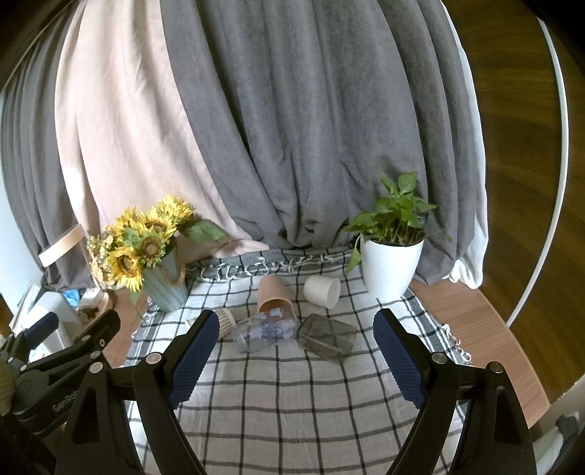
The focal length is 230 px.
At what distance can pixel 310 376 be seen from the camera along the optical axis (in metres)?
0.343

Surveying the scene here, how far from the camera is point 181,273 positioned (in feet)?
1.621

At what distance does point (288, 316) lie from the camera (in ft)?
1.282

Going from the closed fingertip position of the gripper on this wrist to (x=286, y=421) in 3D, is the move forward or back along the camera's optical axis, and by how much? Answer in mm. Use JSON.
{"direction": "forward", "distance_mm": 143}

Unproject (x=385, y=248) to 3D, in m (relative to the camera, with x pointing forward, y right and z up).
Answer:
(0.393, 0.167, 0.003)

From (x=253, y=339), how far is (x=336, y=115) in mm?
510

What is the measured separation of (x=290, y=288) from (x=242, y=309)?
0.127 metres

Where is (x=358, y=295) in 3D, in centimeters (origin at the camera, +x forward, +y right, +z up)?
(50.1, 14.7, -10.5)

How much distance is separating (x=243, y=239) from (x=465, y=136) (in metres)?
0.634

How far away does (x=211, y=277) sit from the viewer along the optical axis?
0.606 meters

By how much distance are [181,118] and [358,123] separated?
0.444 metres

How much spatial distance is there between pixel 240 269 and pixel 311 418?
1.419 ft

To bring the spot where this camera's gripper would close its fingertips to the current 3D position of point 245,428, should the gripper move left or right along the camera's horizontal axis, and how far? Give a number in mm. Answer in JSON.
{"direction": "left", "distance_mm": 79}

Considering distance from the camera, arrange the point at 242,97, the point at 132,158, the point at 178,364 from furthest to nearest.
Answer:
the point at 132,158 → the point at 242,97 → the point at 178,364

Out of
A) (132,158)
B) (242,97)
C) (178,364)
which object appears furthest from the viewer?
(132,158)

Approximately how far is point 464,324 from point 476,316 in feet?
0.165

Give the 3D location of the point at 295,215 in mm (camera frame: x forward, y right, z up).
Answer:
(567, 0, 89)

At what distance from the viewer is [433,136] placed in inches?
13.65

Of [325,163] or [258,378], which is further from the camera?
[325,163]

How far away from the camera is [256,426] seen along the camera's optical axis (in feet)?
0.873

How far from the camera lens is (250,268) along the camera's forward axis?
60.7cm

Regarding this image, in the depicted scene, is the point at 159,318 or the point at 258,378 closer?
the point at 258,378

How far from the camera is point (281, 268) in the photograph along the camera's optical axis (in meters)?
0.611

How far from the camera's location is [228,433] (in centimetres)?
25.3

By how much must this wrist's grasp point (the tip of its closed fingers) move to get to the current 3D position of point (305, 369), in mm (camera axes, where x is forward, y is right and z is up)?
(226, 16, -174)

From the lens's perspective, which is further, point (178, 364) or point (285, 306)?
point (285, 306)

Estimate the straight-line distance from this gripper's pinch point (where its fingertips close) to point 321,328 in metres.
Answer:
0.282
